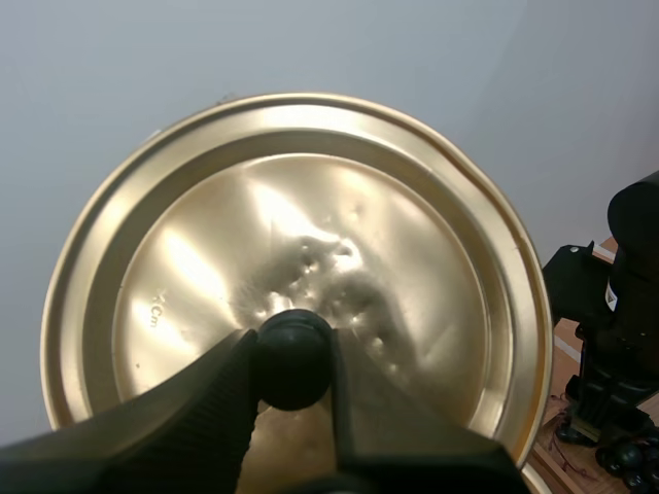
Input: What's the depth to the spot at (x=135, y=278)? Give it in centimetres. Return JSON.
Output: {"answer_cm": 14.8}
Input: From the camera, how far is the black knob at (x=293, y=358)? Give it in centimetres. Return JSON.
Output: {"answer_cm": 11.8}
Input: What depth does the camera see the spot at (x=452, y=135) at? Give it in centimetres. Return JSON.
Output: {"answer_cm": 42.2}
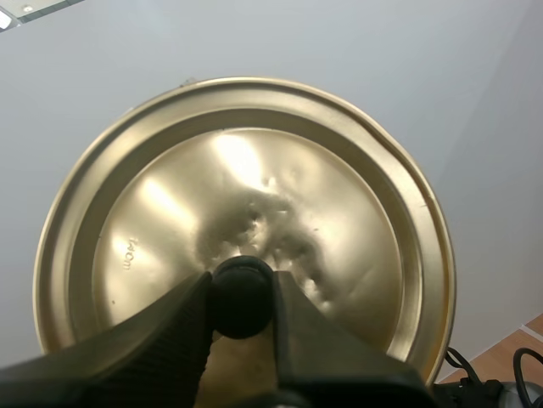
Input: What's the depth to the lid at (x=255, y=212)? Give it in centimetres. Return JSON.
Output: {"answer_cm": 14.6}
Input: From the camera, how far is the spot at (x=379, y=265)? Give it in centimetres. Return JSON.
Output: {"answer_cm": 14.8}
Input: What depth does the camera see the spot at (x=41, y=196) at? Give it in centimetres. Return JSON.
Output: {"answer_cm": 41.2}
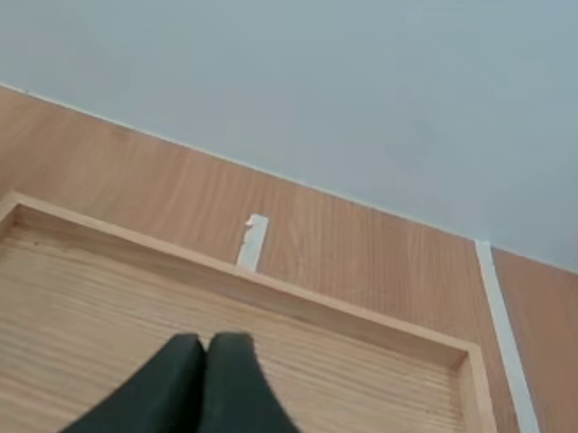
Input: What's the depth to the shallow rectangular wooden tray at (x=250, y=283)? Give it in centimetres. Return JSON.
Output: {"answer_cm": 35.7}
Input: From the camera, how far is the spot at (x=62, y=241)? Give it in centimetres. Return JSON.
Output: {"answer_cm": 35.5}
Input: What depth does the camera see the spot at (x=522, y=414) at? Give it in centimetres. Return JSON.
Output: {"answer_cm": 37.2}
